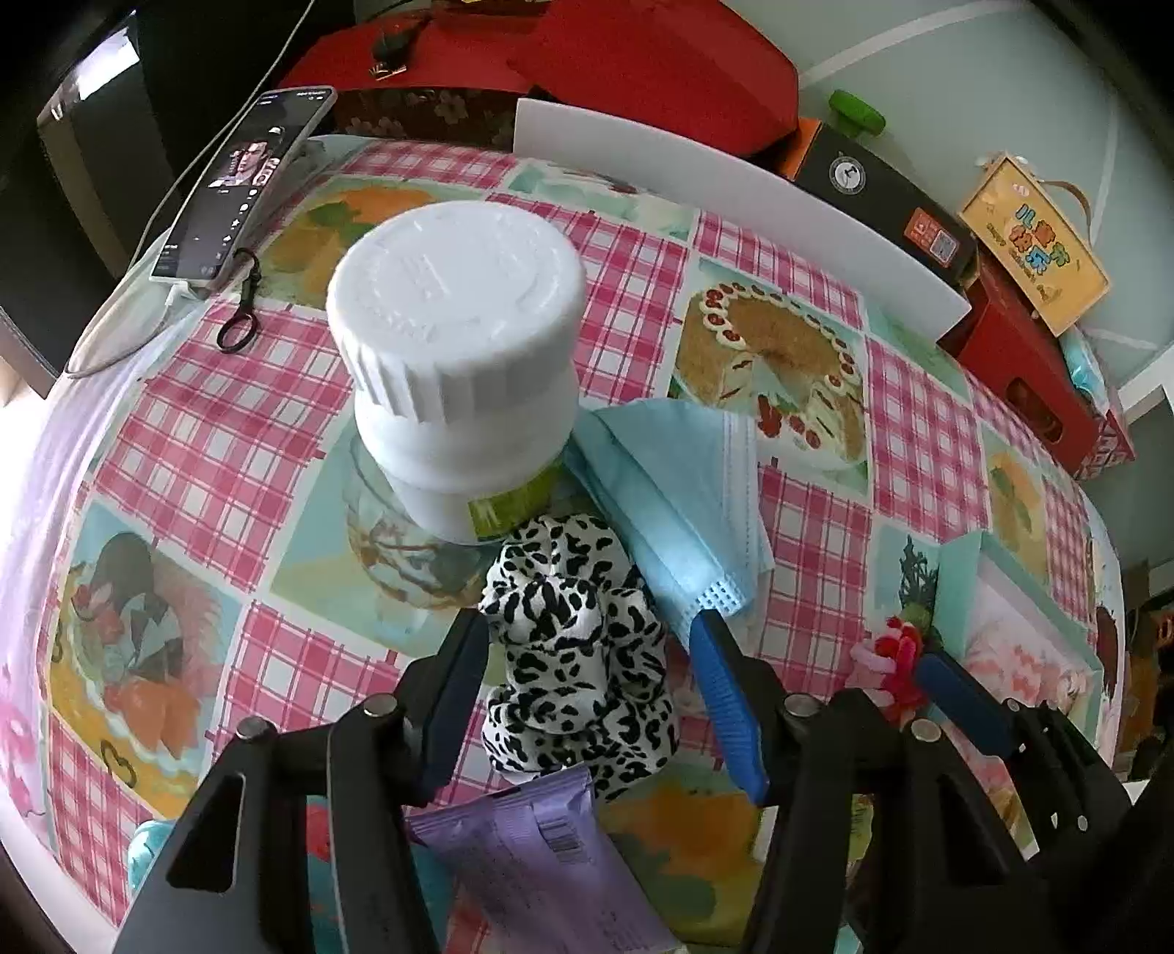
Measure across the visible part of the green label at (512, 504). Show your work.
True span ≈ 2.6 cm
Opposite edges: (472, 524), (552, 486)
Apparent span = √((552 − 472)² + (524 − 486)²) = 89 px
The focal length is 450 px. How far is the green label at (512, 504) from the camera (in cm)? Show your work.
Depth = focal length × true span ÷ apparent span = 450 × 2.6 ÷ 89 = 13.1 cm
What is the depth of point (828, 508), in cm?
18.6
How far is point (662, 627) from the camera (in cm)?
13.5
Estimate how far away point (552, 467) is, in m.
0.12
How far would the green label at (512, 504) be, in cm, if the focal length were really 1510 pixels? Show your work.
Depth = focal length × true span ÷ apparent span = 1510 × 2.6 ÷ 89 = 44.1 cm
